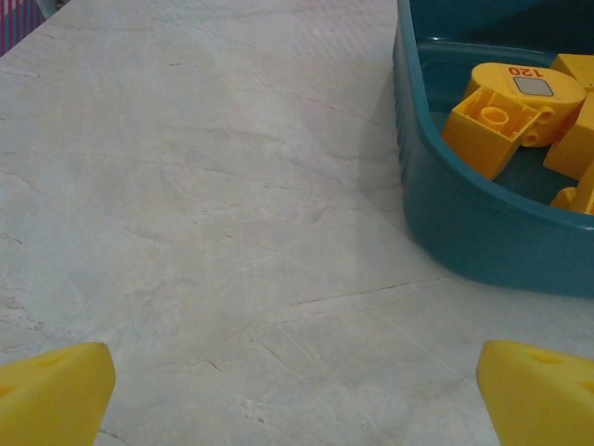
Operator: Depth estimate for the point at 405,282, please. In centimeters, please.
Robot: 17 centimeters.
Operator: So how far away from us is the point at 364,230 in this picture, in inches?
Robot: 7 inches.
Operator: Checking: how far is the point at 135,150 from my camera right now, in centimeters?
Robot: 22 centimeters.
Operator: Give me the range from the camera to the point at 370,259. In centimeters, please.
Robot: 18 centimeters.
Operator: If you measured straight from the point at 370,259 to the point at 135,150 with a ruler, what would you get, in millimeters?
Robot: 152 millimeters.
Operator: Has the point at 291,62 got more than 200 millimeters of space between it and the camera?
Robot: Yes.
